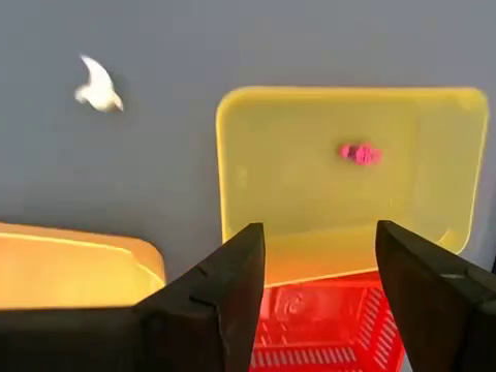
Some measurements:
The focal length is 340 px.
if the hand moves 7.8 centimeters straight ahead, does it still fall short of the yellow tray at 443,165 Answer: Yes
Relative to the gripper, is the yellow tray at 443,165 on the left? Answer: No
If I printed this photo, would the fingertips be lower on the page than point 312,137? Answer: Yes
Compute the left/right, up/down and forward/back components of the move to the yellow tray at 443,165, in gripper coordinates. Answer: Right 11.5 centimeters / down 2.4 centimeters / forward 16.1 centimeters
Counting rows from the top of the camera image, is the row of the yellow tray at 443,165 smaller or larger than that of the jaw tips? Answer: Smaller
